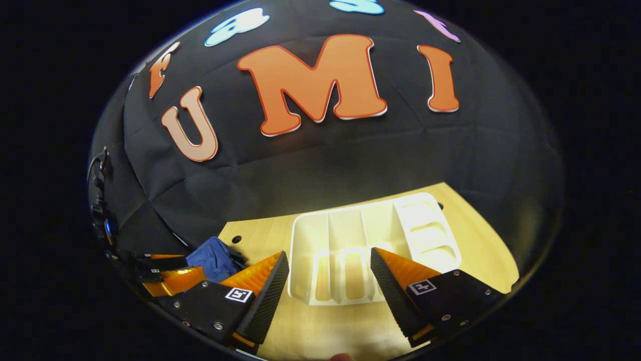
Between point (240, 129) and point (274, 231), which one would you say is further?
point (274, 231)

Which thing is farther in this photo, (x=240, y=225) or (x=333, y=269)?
(x=240, y=225)

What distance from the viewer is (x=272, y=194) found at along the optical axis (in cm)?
58.4

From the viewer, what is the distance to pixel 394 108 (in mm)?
353

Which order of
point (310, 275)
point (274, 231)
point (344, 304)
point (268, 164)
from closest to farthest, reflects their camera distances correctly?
point (344, 304)
point (310, 275)
point (268, 164)
point (274, 231)

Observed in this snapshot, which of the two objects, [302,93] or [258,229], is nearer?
[302,93]

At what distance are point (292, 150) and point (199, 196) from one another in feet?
1.57

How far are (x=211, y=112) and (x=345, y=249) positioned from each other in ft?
1.98

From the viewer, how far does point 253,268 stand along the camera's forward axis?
0.10 meters

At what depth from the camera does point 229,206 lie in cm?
62.1

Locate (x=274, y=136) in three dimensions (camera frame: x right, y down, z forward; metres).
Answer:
(-0.131, -0.151, 0.419)

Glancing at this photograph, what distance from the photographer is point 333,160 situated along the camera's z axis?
48.0 centimetres

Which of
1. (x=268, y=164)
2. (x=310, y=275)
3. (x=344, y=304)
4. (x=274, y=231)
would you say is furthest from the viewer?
(x=274, y=231)

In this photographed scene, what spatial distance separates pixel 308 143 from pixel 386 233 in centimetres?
35.2

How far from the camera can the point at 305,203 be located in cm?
61.5

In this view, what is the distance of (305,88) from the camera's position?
0.32m

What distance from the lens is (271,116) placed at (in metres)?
0.37

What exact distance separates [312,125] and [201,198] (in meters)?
0.58

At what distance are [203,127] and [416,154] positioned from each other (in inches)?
27.19

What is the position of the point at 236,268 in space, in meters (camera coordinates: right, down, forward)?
(-0.257, 0.288, 0.373)

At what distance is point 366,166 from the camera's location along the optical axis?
49.6cm

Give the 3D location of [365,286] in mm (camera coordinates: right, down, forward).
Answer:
(109, 286, 317)

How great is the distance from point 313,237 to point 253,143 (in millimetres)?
348
